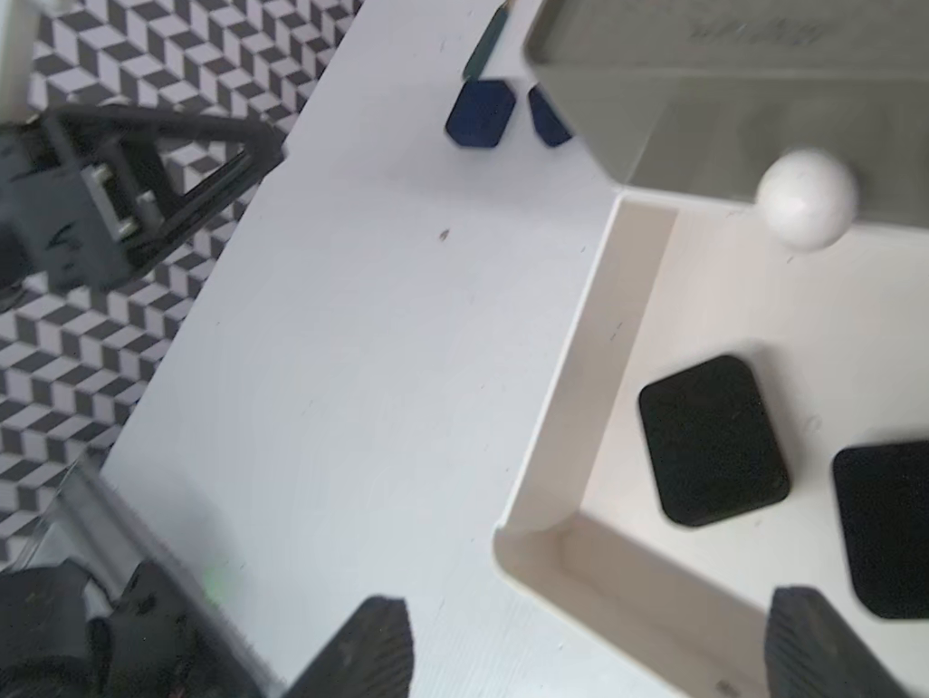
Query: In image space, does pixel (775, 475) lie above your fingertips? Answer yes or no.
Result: Yes.
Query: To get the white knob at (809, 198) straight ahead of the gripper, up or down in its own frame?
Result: Shift up.
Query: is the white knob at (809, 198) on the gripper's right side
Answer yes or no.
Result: yes
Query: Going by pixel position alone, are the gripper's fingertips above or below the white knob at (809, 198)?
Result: In the picture, the gripper's fingertips are below the white knob at (809, 198).
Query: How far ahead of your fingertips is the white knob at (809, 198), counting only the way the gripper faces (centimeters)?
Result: 9.8 cm ahead.
